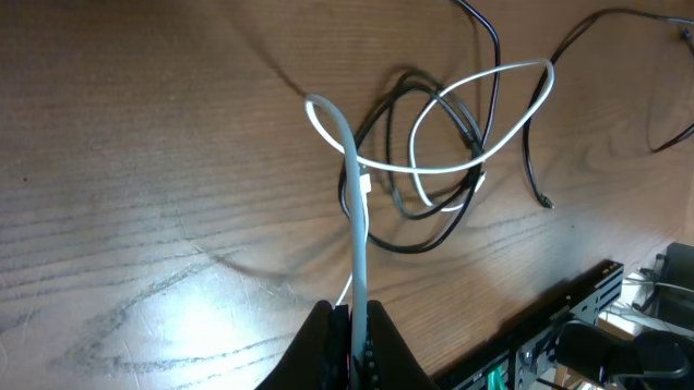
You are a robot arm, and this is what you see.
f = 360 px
[request] distance camera the spot at pixel (603, 246)
A: 15.2 centimetres B: 8.0 centimetres C: 28.9 centimetres D: 54.9 centimetres
[reply] D: 54.9 centimetres
[request] distance camera the spot at pixel (525, 235)
A: 41.8 centimetres B: 62.3 centimetres
[reply] A: 41.8 centimetres
[request] distance camera the spot at pixel (662, 299)
A: 552.9 centimetres B: 308.8 centimetres
[reply] B: 308.8 centimetres
[request] distance camera the spot at pixel (445, 129)
A: 20.7 centimetres B: 31.4 centimetres
[reply] B: 31.4 centimetres
